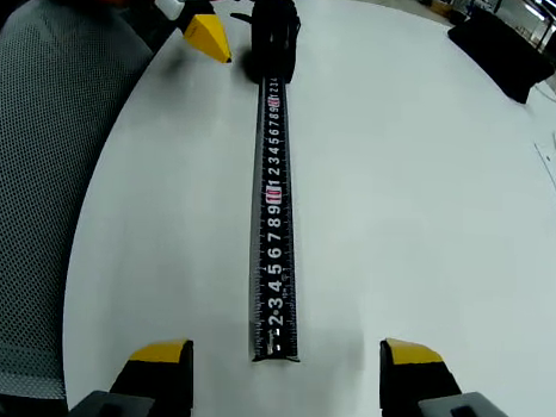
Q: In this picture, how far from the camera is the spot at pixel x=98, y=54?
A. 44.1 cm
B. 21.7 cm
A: B. 21.7 cm
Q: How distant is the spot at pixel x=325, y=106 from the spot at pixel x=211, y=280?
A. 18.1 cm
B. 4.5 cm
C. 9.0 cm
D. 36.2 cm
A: A. 18.1 cm
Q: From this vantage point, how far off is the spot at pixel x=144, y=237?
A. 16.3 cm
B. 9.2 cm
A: A. 16.3 cm
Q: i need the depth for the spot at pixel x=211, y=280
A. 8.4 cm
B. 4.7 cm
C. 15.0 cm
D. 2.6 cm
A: C. 15.0 cm
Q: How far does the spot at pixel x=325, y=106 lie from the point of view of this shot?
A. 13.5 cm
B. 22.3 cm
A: B. 22.3 cm
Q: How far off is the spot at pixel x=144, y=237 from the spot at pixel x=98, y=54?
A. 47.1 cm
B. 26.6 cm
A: B. 26.6 cm
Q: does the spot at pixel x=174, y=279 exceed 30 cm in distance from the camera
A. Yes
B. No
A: B. No
